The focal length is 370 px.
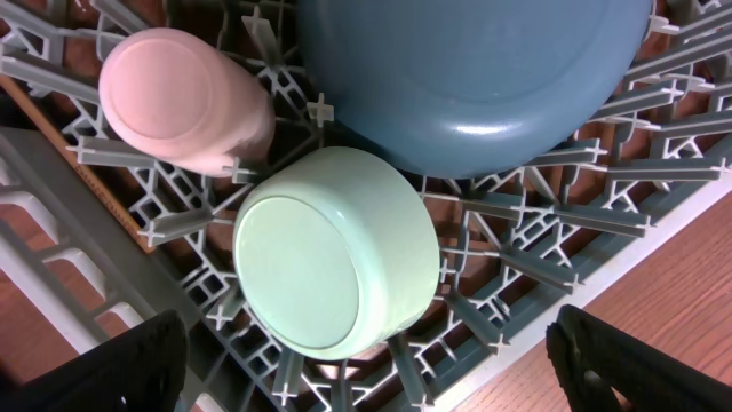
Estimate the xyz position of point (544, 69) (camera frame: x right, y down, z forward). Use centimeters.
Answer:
(9.3, -6.9, 18.8)

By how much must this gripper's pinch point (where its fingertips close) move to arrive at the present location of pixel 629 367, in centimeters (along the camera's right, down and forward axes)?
(5.0, -0.4, -2.6)

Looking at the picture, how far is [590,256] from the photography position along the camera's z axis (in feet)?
0.939

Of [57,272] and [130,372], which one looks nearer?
[130,372]

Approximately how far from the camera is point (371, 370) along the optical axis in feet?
0.951

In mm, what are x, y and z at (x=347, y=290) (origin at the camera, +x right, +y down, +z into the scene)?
(-7, 40, 172)

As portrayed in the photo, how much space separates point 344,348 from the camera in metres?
0.184

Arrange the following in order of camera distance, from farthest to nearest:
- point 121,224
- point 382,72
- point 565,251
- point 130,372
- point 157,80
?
point 565,251
point 121,224
point 382,72
point 157,80
point 130,372

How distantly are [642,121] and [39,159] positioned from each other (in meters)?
0.408

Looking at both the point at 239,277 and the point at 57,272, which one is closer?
the point at 239,277

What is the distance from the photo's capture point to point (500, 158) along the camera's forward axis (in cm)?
20.5

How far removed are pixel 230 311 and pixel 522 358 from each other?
24.0 centimetres

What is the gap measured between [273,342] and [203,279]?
71mm

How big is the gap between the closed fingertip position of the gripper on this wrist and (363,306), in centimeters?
7.7

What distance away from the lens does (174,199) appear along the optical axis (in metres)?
0.262

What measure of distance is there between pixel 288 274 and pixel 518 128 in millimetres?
141

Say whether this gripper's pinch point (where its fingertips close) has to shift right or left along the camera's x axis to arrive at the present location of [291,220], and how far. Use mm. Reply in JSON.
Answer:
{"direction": "left", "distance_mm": 34}

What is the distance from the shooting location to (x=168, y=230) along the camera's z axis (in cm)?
19.5

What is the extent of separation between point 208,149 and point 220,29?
129mm

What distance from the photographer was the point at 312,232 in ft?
0.567

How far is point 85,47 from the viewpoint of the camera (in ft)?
0.832

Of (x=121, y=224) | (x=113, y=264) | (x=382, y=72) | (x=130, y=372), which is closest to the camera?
(x=130, y=372)

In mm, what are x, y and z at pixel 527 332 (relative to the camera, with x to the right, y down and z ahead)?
(120, 93, 269)

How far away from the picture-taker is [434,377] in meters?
0.281

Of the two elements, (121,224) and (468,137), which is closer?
(468,137)

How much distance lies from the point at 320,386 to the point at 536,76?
0.789 feet

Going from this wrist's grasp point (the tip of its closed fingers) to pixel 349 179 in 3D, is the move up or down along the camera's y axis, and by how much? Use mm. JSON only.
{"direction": "up", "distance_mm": 47}
